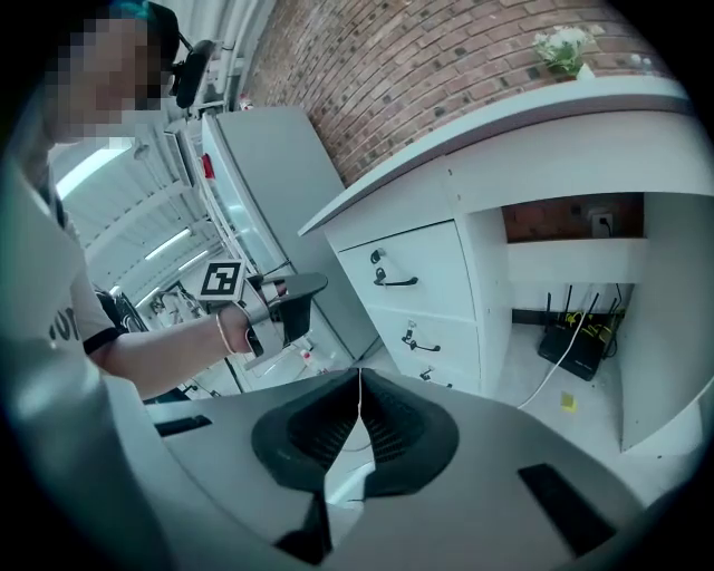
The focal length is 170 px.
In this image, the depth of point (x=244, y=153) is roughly 0.539 m.
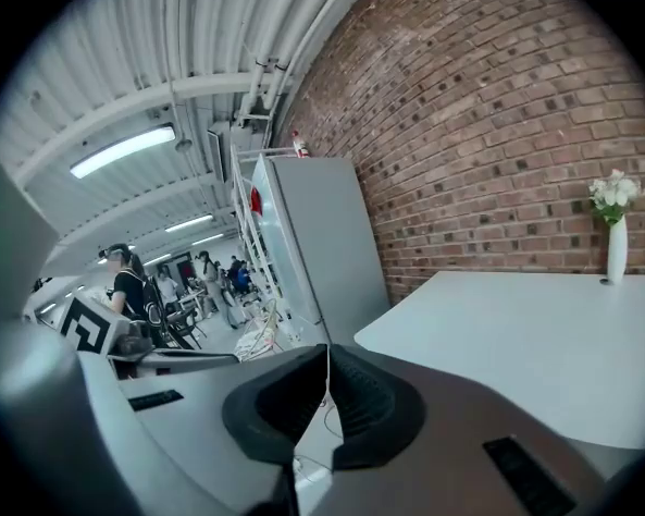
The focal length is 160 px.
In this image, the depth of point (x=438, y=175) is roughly 0.609 m.
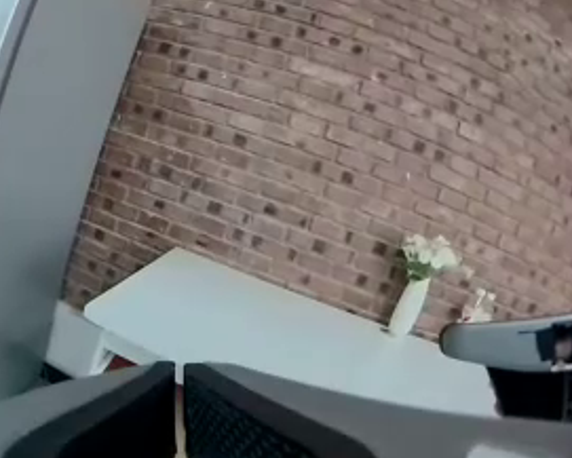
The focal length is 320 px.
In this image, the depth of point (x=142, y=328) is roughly 0.489 m.
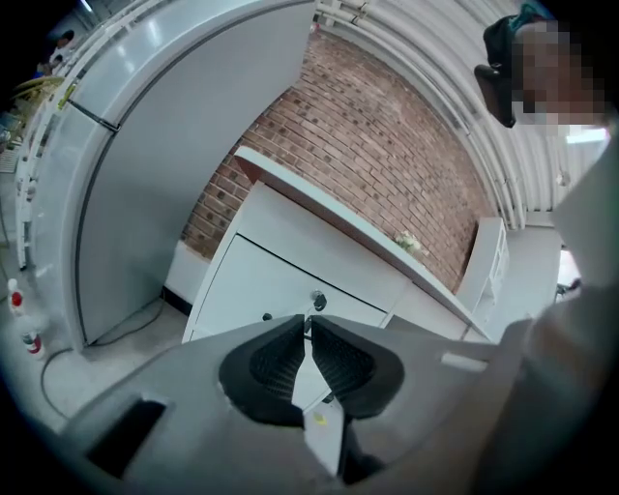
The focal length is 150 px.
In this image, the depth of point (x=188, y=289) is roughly 0.658 m.
